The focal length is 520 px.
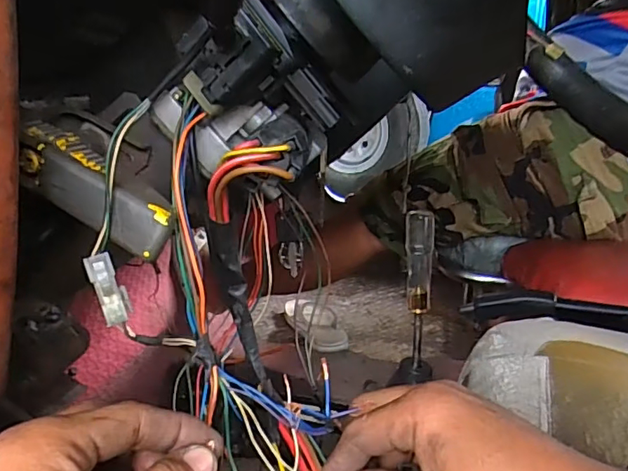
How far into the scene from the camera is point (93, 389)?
0.84 m

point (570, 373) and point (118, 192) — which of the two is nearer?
point (118, 192)

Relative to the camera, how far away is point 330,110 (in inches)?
10.69

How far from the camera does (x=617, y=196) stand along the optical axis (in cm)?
75.1

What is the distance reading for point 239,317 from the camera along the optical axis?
367 mm

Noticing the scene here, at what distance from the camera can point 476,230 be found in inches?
33.23

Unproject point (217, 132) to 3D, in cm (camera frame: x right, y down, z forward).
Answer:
(-5.7, -6.1, 30.7)

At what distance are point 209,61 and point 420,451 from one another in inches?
8.36

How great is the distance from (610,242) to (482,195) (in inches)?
8.27

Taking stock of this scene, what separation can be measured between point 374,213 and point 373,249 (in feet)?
0.22

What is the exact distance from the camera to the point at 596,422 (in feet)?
1.21

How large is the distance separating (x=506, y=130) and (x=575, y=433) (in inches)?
21.24

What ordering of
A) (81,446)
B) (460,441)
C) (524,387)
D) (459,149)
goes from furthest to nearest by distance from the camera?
1. (459,149)
2. (524,387)
3. (460,441)
4. (81,446)

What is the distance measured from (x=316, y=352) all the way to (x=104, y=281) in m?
0.90

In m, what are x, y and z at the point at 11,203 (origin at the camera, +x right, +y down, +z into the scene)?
(-0.130, -0.014, 0.224)

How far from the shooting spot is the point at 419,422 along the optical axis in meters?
0.24

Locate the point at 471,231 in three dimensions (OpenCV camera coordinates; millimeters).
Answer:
(261, -7, 850)

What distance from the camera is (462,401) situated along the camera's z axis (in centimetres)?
24.4

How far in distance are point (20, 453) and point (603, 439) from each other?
0.35 meters

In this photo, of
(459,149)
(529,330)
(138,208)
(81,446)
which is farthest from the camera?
(459,149)

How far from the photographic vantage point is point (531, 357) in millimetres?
463

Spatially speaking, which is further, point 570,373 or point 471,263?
point 471,263

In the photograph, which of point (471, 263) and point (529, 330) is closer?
point (529, 330)
